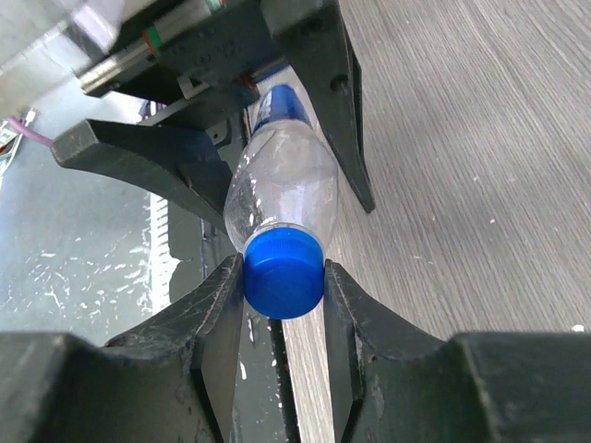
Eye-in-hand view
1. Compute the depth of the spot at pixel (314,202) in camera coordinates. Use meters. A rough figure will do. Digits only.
0.16
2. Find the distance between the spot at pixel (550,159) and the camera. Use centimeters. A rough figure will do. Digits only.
27
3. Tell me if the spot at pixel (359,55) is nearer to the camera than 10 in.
No
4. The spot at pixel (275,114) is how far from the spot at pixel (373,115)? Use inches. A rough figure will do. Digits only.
7
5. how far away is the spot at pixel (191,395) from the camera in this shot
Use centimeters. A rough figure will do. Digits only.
7
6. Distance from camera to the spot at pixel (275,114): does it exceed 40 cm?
No
